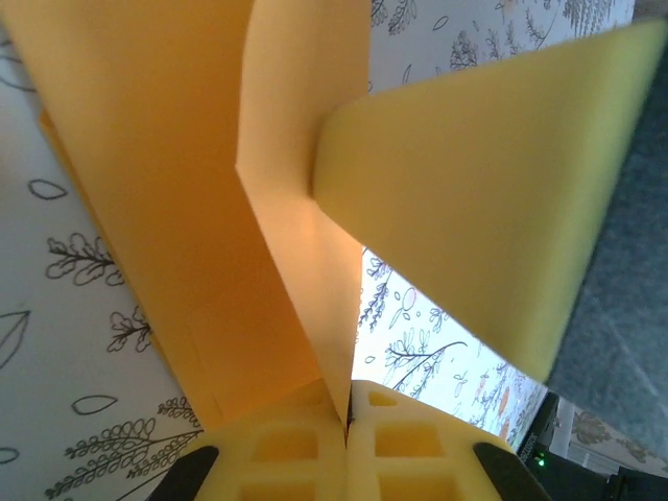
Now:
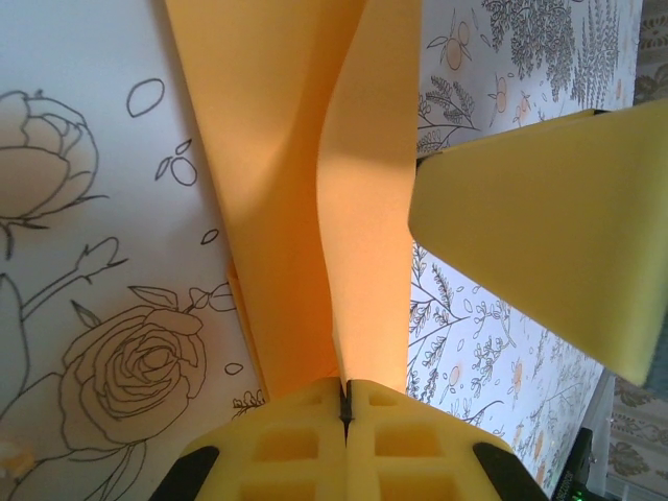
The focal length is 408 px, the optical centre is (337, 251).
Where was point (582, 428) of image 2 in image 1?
[549, 393]
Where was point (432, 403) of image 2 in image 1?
[379, 325]
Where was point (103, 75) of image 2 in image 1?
out of view
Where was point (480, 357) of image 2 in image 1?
hidden
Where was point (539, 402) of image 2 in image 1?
hidden
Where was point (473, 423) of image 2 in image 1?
[430, 361]
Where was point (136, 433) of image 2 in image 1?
out of view
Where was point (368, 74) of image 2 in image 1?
out of view
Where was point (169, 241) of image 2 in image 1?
out of view
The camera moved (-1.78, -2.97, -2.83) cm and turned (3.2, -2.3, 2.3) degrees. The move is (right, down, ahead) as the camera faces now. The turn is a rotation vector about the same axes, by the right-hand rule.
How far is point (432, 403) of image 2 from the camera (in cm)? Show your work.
In image 1: (379, 325)
Lens distortion: small
With the camera's turn undone = (379, 325) rotated by (-3.2, 2.3, -2.3) degrees = (400, 347)
Parallax in y = 347 - 403 = -56 px
Pixels from centre = 347 - 251 = 96 px
Depth = (focal length * move down - pixels from centre * move ahead) / parallax = (408 * (-2.97) - 96 * (-2.83)) / (-56) = (-1211.76 - (-271.68)) / (-56) = -940.08 / (-56) = 16.8 cm
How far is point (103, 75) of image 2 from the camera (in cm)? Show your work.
In image 1: out of view, so can't triangulate
Estimated depth: about 6.4 cm
